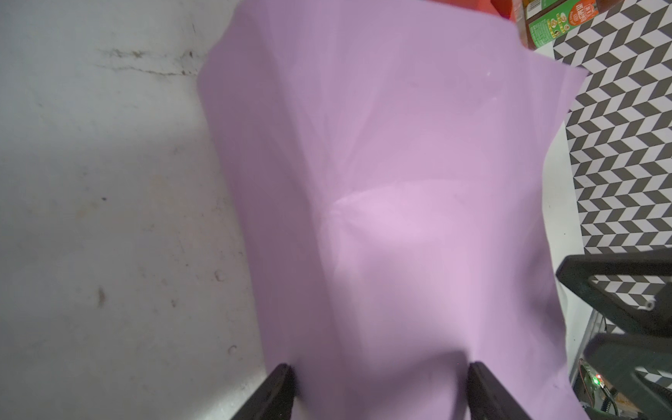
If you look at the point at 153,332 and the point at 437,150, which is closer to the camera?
the point at 437,150

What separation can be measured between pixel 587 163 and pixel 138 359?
2.505 ft

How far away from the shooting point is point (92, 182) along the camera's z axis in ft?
0.327

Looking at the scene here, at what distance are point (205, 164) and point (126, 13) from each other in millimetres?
57

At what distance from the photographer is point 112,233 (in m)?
0.100

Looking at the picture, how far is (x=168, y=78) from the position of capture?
4.54 inches

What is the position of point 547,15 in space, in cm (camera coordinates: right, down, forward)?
(28.5, -24.7, 32.3)

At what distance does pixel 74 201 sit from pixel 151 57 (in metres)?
0.057

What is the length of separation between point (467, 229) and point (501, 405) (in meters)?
0.044

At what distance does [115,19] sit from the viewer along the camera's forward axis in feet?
0.358

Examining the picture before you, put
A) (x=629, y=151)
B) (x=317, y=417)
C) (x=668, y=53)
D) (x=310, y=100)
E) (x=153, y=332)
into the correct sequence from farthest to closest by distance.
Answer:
(x=629, y=151) > (x=668, y=53) > (x=153, y=332) > (x=317, y=417) > (x=310, y=100)

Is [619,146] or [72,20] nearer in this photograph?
[72,20]

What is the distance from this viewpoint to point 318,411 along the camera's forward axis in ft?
0.264

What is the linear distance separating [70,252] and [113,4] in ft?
0.278

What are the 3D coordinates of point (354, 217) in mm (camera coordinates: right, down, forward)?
(5, 2, 60)

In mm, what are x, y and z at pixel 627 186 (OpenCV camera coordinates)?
(607, -48, 465)

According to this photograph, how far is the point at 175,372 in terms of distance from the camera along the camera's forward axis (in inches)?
4.07

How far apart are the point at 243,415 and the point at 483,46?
0.396 ft

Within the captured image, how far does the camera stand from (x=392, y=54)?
0.065 metres

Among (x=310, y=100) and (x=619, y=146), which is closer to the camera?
(x=310, y=100)

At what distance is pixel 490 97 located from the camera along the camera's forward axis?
8.0 centimetres

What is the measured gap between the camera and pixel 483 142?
7.8 cm

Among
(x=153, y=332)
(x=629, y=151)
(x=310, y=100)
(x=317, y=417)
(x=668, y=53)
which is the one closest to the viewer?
(x=310, y=100)
